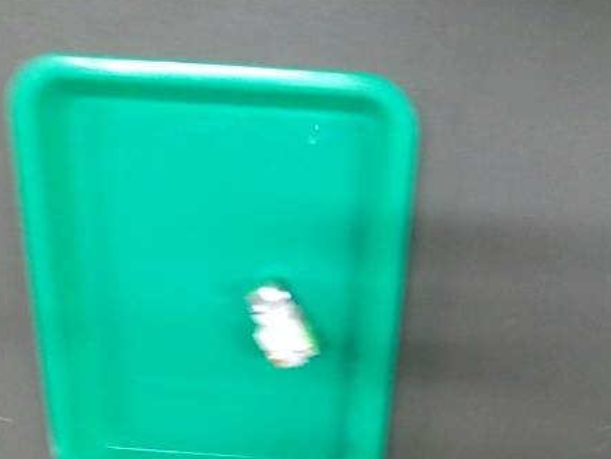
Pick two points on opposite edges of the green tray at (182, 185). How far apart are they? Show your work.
Real size ≈ 26.8 cm
Edge pixels: (28, 269), (402, 293)
Apparent size = √((402 - 28)² + (293 - 269)²) = 375 px
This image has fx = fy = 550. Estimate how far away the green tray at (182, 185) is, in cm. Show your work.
Depth = focal length × real size / apparent size = 550 × 26.8 / 375 = 39.3 cm
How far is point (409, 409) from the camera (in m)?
0.451
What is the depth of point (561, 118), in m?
0.371
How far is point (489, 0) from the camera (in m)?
0.347
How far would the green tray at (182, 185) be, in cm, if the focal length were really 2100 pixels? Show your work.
Depth = focal length × real size / apparent size = 2100 × 26.8 / 375 = 150.1 cm
